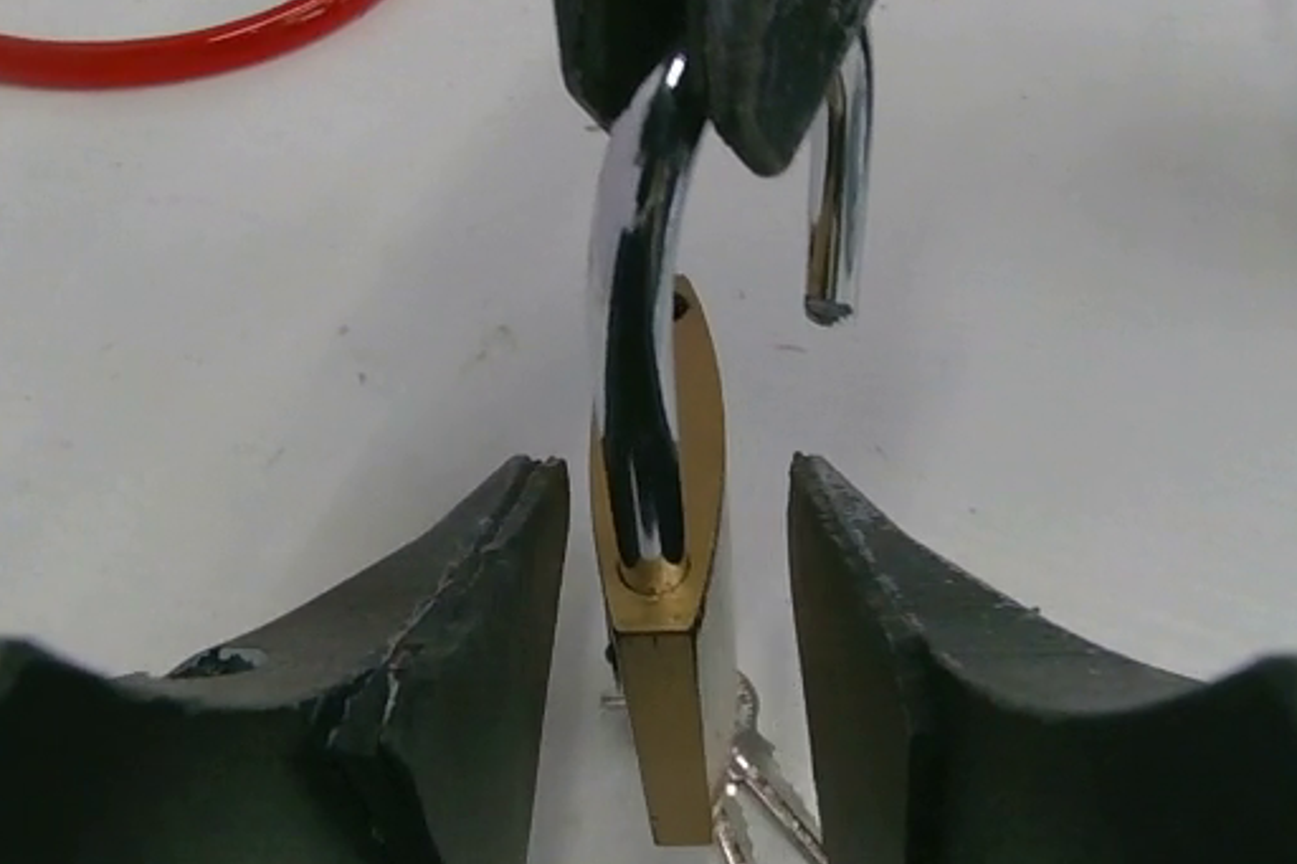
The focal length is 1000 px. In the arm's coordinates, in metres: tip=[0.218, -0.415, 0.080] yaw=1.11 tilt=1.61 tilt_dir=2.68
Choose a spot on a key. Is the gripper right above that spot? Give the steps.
Key: at (753, 768)
Where the gripper would land: (674, 653)
Gap right in the image ≈ 0.014 m
Gap up in the image ≈ -0.022 m
Image right, in the arm's axes = (cos(yaw), sin(yaw)) = (cos(1.11), sin(1.11)) = (0.445, 0.896)
Image up, in the arm's axes = (-sin(yaw), cos(yaw)) = (-0.896, 0.445)
Move = gap right × image right + gap up × image up = 0.014 × (0.445, 0.896) + (-0.022) × (-0.896, 0.445) = (0.026, 0.003) m
New position = tip + move = (0.218, -0.415) + (0.026, 0.003) = (0.244, -0.412) m
Distance to move = √(0.026² + 0.003²) = 0.026 m
Lined up (within 0.02 m)? 0.026 ≥ 0.02, so no
